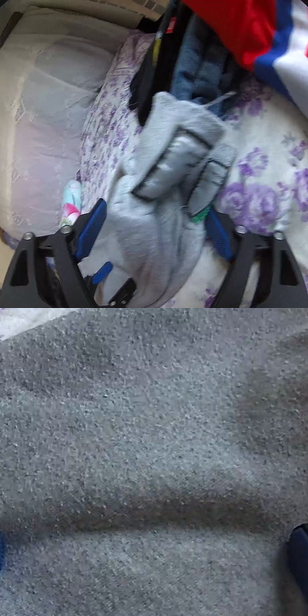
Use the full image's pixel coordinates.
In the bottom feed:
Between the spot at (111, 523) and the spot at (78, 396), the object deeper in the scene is the spot at (78, 396).
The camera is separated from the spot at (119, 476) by 118 mm.
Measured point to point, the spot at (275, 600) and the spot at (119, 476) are 68 mm apart.
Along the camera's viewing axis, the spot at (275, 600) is 103 mm out.
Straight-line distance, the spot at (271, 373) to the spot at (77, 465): 89 mm.
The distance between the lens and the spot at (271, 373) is 139 mm.
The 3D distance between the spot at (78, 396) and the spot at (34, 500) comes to 47 mm.
